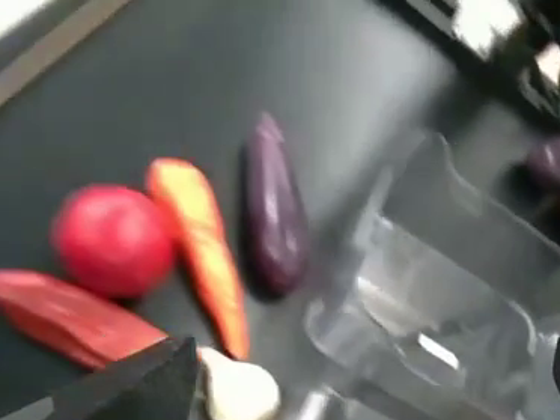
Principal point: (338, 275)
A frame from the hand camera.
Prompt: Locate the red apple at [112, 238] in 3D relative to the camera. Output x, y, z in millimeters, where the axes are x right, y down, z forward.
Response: (-133, -22, 287)

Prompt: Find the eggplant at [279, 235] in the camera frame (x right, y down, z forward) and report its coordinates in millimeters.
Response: (-44, -30, 366)

